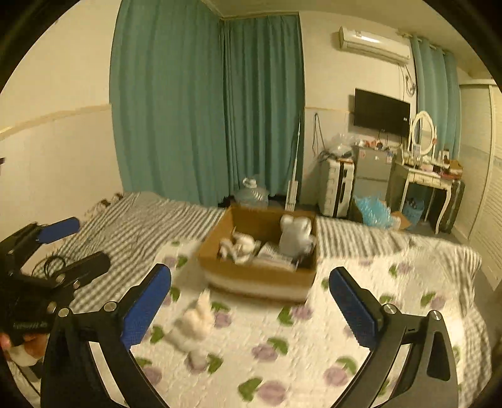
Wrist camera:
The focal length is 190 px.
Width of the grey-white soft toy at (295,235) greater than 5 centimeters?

Yes.

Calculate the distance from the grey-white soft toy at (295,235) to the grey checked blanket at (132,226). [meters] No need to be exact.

About 0.50 meters.

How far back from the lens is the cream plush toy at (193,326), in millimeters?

About 278 millimeters.

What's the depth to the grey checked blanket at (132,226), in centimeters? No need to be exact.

About 54 centimeters.

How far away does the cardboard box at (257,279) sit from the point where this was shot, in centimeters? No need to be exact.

About 33 centimeters.

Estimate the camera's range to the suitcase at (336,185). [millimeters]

About 1701 millimeters.

